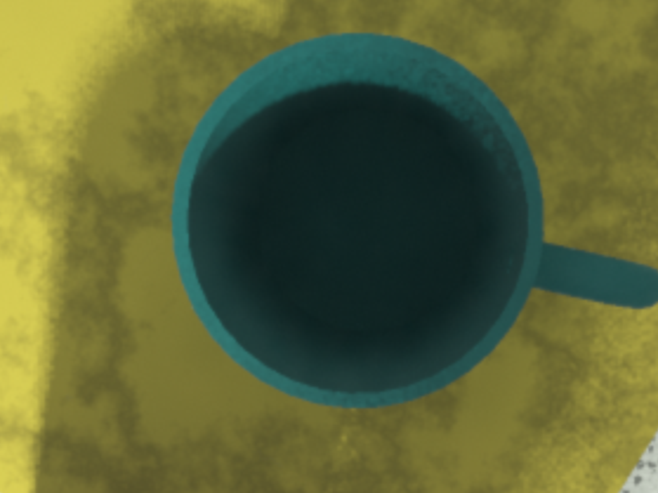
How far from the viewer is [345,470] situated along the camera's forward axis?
0.876ft

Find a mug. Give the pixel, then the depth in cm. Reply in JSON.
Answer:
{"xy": [369, 222], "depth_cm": 26.0}

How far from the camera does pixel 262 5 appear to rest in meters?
0.264

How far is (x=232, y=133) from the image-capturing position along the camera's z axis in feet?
0.611

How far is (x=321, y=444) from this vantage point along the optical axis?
26.7 centimetres

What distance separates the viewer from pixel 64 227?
27.0 centimetres

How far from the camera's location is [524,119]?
26.0 cm
